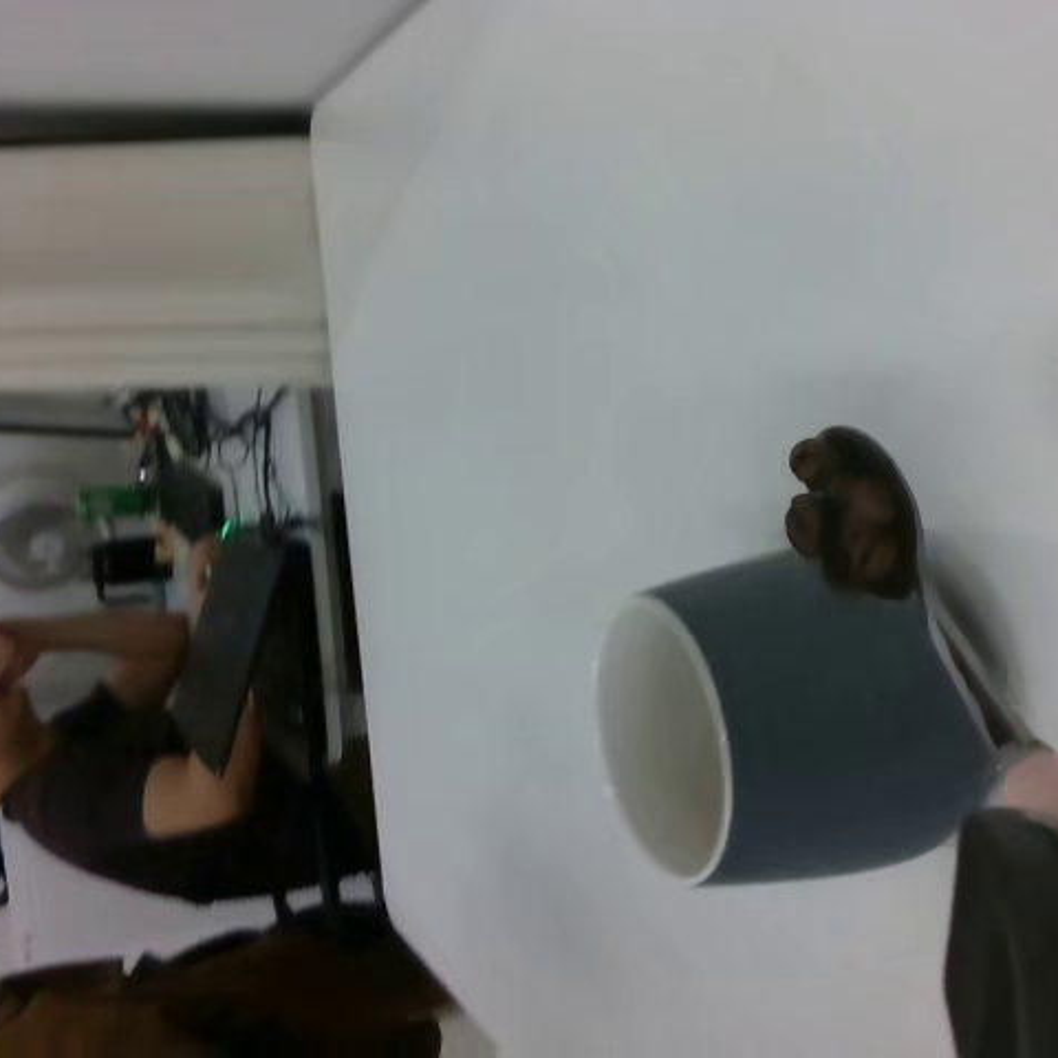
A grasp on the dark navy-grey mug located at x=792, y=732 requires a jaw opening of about 10 cm.
